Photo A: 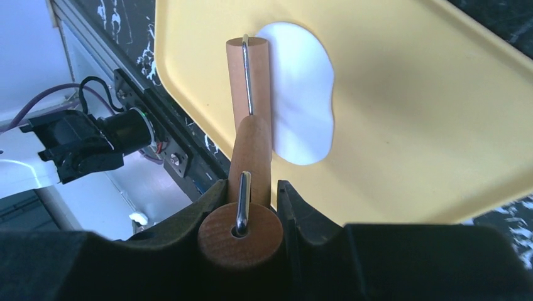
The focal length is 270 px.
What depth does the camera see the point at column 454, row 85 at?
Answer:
~14.2 cm
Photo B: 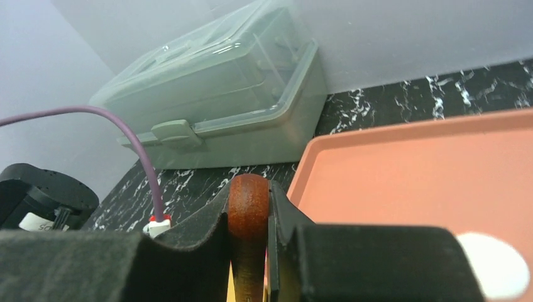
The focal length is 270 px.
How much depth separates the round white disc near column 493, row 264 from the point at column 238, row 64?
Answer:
~13.5 cm
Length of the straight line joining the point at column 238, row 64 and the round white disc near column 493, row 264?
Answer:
~33.0 cm
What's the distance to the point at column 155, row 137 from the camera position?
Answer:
~50.8 cm
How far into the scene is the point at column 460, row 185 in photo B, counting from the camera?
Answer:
~28.1 cm
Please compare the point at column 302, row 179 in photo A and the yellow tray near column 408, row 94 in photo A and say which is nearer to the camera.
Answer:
The yellow tray near column 408, row 94 in photo A
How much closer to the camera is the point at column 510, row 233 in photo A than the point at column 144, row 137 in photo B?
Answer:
37.2 cm
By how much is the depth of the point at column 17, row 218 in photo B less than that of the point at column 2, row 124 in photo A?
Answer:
38.3 cm
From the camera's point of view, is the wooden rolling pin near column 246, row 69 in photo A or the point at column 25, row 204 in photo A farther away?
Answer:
The point at column 25, row 204 in photo A
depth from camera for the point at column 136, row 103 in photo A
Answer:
~42.8 cm
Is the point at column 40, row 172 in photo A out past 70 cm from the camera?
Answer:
No
